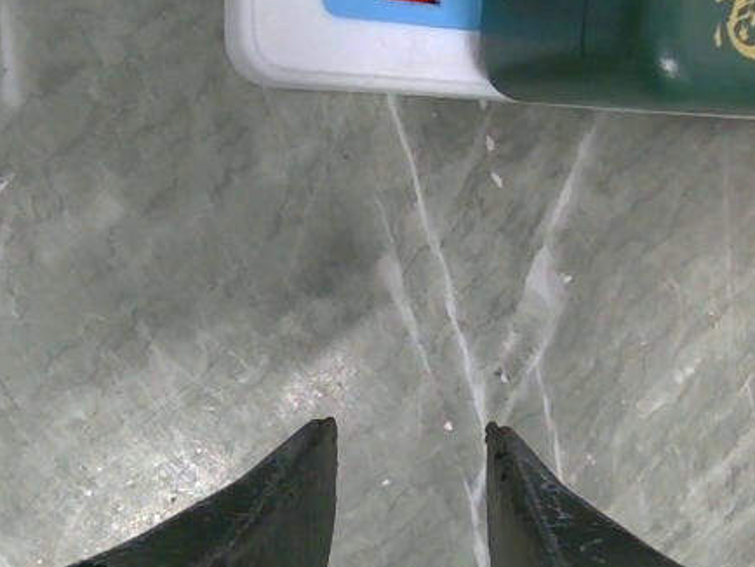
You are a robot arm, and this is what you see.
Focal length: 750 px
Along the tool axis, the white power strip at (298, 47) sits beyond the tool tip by 2.0 inches.
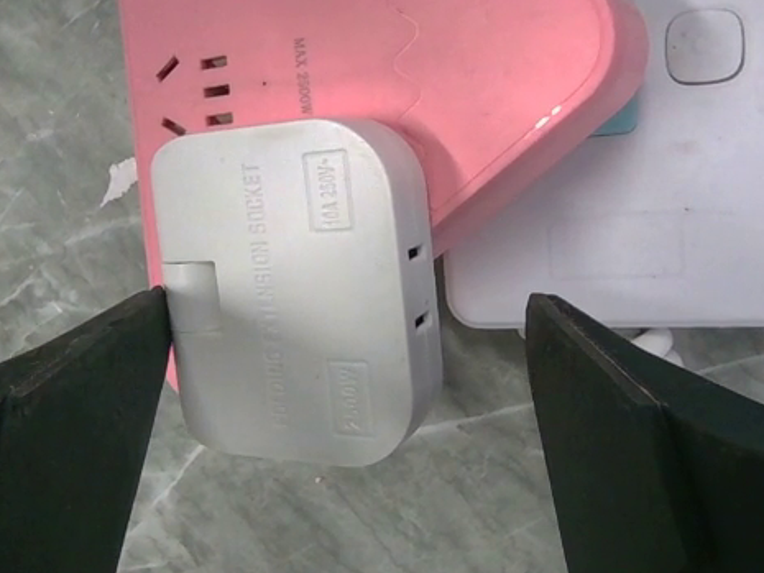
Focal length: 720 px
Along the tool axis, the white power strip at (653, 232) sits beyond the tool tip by 0.7 inches.
